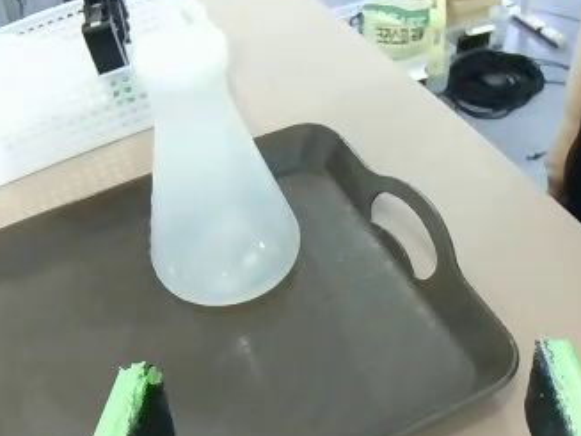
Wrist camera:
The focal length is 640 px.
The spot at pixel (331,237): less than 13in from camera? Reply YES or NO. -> NO
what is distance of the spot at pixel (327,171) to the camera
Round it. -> It's roughly 52cm from the lens.
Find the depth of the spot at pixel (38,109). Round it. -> The spot at pixel (38,109) sits about 53cm away.
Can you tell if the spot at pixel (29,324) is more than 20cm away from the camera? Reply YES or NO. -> YES
